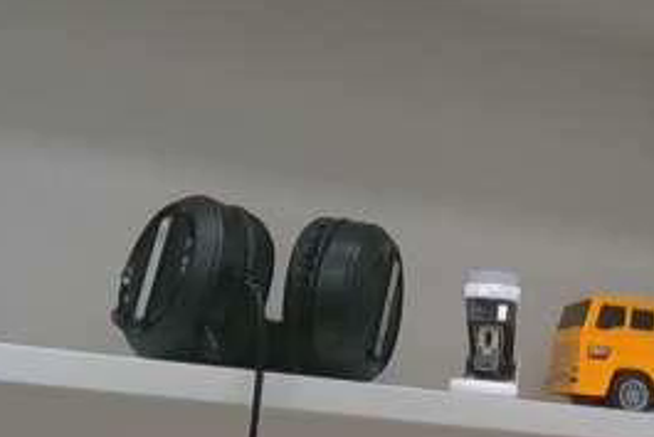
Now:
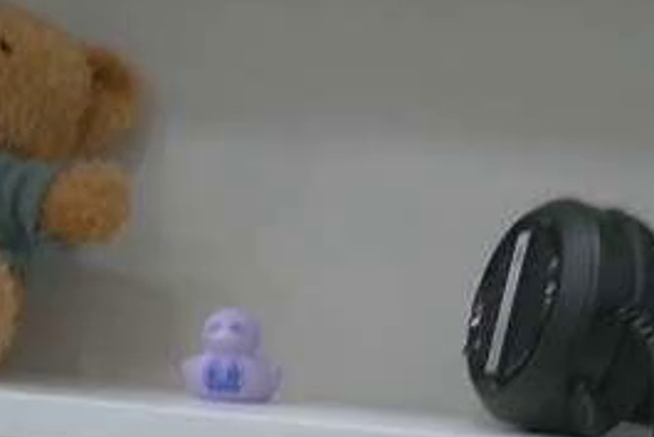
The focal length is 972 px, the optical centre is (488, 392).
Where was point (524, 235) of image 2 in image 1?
[166, 220]
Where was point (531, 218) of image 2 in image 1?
[172, 208]
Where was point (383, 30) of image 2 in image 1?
[41, 46]
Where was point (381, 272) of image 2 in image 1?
[34, 251]
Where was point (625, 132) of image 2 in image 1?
[249, 153]
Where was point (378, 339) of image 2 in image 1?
[30, 308]
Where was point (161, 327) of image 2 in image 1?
out of view
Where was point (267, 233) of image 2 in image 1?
out of view
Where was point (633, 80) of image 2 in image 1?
[255, 113]
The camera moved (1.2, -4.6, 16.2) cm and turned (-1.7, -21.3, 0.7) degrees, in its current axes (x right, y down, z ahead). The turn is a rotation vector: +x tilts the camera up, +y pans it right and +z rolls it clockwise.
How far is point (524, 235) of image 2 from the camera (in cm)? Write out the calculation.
Match in image 1: (166, 220)
Lens distortion: small
With the camera's turn undone = (166, 220) rotated by (1.7, 21.3, -0.7) degrees = (536, 201)
Shift in y = 201 - 235 = -34 px
Pixels from centre = 201 - 392 = -191 px
Depth = (focal length * move down - pixels from centre * move ahead) / shift = (972 * (-4.6) - (-191) * 16.2) / (-34) = (-4471.2 - (-3094.2)) / (-34) = -1377 / (-34) = 40.5 cm
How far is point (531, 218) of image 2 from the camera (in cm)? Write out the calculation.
Match in image 1: (172, 208)
Lens distortion: small
With the camera's turn undone = (172, 208) rotated by (1.7, 21.3, -0.7) degrees = (541, 189)
Shift in y = 189 - 218 = -29 px
Pixels from centre = 189 - 392 = -203 px
Depth = (focal length * move down - pixels from centre * move ahead) / shift = (972 * (-4.6) - (-203) * 16.2) / (-29) = (-4471.2 - (-3288.6)) / (-29) = -1182.6 / (-29) = 40.8 cm
